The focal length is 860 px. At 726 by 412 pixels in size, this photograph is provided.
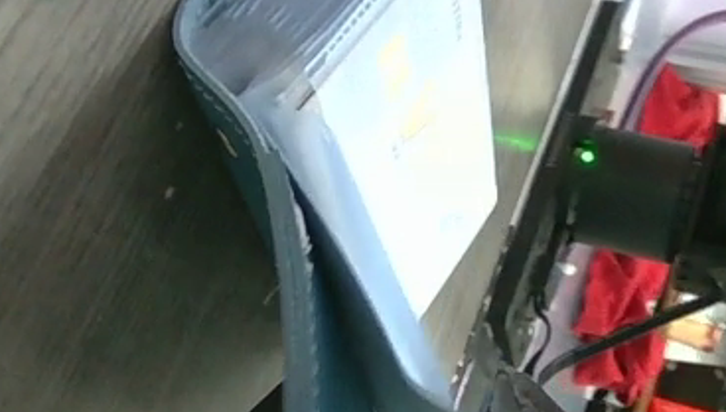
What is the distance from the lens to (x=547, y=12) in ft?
1.167

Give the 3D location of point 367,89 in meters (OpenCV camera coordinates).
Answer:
(0.001, -0.020, 0.151)

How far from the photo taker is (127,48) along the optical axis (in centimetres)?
13.2

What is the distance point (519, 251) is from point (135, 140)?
0.941 feet

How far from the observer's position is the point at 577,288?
0.585 meters

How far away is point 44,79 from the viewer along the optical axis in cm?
11.9

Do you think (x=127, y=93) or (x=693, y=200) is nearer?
(x=127, y=93)

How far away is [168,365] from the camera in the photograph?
16.1cm

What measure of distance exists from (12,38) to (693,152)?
36.2cm

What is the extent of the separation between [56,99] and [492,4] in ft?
0.637

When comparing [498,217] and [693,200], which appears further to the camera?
[693,200]

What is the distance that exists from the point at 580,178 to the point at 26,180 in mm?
336

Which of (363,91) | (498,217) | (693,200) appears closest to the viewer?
(363,91)

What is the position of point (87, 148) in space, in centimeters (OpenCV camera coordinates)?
(-4.0, -0.8, 12.9)

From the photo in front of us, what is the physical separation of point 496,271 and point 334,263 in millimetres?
275

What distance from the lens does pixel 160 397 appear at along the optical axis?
0.161 metres

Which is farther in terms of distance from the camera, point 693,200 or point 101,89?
point 693,200

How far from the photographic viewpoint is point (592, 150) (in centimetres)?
42.0

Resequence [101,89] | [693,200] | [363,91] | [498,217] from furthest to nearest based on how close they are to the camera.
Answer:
[693,200] → [498,217] → [363,91] → [101,89]

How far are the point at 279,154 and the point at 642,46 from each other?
550 millimetres

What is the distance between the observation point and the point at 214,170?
0.527 ft

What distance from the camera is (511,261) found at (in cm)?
40.0

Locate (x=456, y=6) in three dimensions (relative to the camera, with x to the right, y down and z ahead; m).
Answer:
(0.019, -0.039, 0.169)
